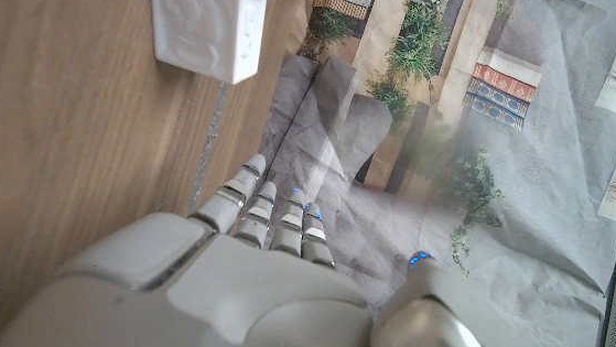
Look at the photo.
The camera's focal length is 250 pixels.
[request] What depth would a depth sensor at the camera report for the spot at x=132, y=139?
[reply] Its depth is about 15.9 centimeters.
[request] What depth does the camera see the spot at x=404, y=14 at?
[reply] About 57.2 centimeters.
[request] What's the camera depth reading for the spot at x=314, y=43?
[reply] Roughly 56.2 centimeters.
[request] Kindly provide the distance between the spot at x=583, y=118 and the spot at x=314, y=43.
[reply] Straight line: 61.5 centimeters.
[request] I'm wondering how far the spot at x=515, y=28 is from the spot at x=570, y=90.
[reply] Best guess: 17.8 centimeters.
[request] I'm checking: the spot at x=353, y=97 further than 100 centimeters from the camera? Return a boolean.
[reply] False
